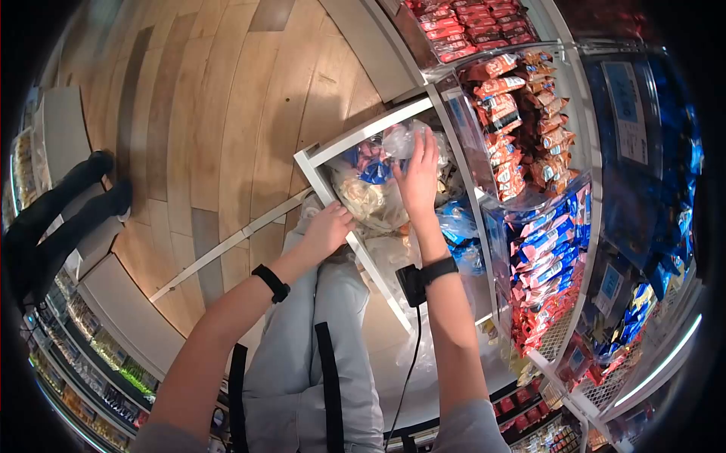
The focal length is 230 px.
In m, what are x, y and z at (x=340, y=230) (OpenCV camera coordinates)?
(-0.032, 0.005, 0.440)

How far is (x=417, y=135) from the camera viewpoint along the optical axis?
38.1 cm

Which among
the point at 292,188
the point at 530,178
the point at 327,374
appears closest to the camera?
the point at 530,178

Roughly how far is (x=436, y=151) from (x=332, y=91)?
1.729ft

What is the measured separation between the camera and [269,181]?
832 millimetres

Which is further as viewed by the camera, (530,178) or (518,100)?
(530,178)

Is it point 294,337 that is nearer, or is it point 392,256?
point 294,337

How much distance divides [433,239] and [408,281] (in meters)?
0.078

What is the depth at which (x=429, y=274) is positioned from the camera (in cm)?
33.1

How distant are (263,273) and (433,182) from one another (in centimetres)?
31.4

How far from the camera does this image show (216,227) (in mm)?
892

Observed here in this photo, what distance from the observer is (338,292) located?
1.692 ft

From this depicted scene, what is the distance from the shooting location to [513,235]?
0.355m

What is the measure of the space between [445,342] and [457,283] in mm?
87

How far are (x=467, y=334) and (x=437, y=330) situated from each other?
47 mm

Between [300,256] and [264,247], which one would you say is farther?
[264,247]

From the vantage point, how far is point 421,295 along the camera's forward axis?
0.350 metres

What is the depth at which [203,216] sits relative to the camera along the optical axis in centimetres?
86.8

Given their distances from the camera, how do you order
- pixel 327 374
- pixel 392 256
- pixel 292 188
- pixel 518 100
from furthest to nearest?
pixel 292 188 → pixel 392 256 → pixel 327 374 → pixel 518 100

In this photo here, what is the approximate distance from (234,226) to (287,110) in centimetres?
52.4

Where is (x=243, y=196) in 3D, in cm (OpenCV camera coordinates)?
(-45.2, -12.6, 84.7)

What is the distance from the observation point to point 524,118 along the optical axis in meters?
0.265

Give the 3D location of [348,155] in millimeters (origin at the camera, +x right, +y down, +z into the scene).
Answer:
(-19, -156, 489)
